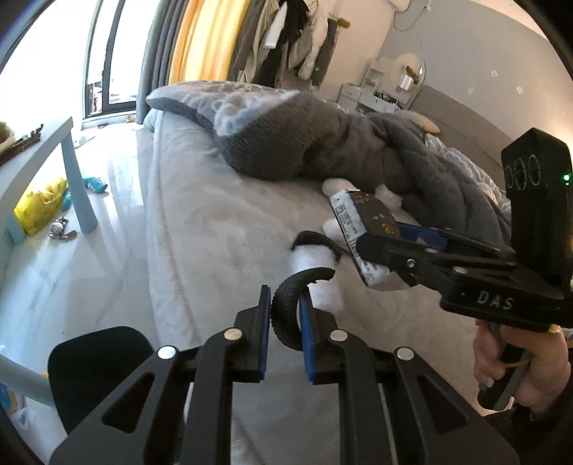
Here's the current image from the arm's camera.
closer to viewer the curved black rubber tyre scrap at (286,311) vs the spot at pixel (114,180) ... the curved black rubber tyre scrap at (286,311)
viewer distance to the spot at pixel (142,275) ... 59.5 cm
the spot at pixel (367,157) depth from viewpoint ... 34.9 cm
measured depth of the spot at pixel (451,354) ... 17.5 cm
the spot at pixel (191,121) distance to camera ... 43.5 cm
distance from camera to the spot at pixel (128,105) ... 139.2 cm
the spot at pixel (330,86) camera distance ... 196.8 cm
